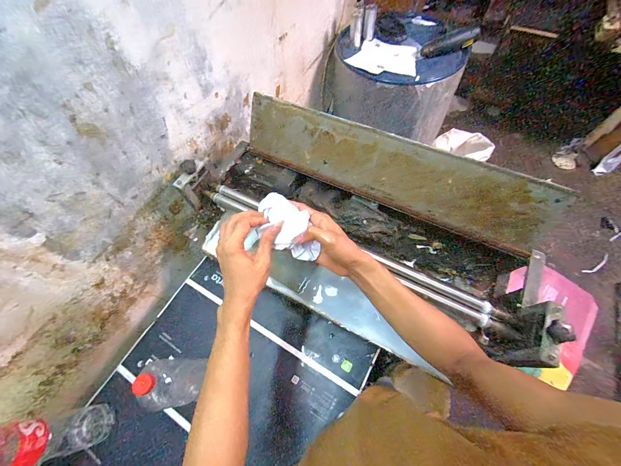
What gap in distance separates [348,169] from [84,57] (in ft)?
1.953

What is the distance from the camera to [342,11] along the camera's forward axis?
1325 millimetres

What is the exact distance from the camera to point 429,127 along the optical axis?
4.213 ft

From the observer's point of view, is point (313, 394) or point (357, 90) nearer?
point (313, 394)

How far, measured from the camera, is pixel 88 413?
2.180 feet

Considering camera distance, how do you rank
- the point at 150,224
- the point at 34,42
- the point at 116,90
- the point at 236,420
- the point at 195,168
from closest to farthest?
the point at 236,420, the point at 34,42, the point at 116,90, the point at 195,168, the point at 150,224

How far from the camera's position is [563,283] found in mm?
887

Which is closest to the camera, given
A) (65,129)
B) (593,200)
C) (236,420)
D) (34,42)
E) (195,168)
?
(236,420)

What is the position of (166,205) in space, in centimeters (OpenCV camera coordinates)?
(-42.9, -8.1, 78.3)

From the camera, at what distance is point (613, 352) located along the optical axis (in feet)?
4.559

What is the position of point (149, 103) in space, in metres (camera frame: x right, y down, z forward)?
(-0.384, -0.308, 0.626)

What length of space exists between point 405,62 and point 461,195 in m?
0.841

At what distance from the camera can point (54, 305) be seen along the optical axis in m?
0.605

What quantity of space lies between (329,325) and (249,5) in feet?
3.204

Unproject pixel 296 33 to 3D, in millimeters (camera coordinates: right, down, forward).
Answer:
(-56, -794, 1043)

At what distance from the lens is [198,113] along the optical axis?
765 mm

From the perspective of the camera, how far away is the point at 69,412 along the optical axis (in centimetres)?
71.3

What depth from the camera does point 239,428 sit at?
322 millimetres

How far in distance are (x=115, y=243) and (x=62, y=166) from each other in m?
0.226

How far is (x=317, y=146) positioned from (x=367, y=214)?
234 millimetres

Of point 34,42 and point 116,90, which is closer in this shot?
point 34,42

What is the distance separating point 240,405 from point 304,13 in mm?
1309

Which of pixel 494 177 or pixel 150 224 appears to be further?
pixel 150 224
